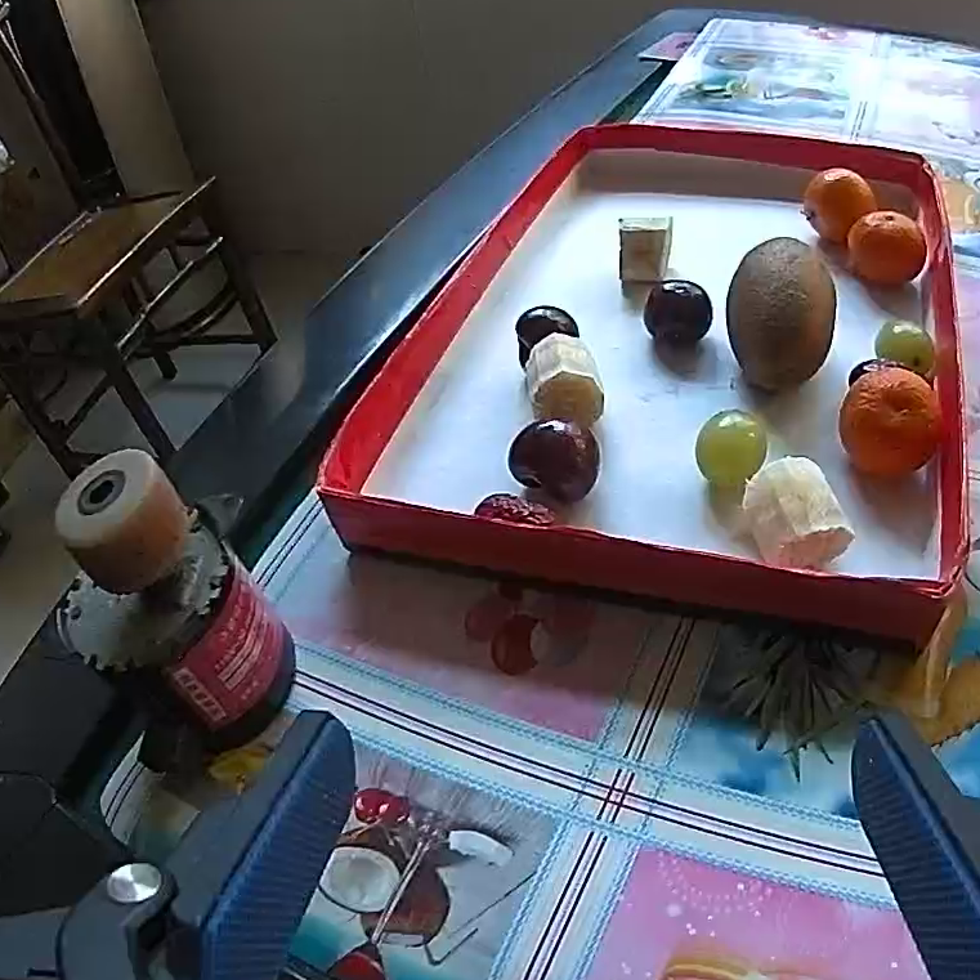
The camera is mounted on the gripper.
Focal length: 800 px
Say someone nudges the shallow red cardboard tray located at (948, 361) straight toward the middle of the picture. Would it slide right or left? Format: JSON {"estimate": "left"}
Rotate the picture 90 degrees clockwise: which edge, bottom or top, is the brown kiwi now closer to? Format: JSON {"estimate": "bottom"}
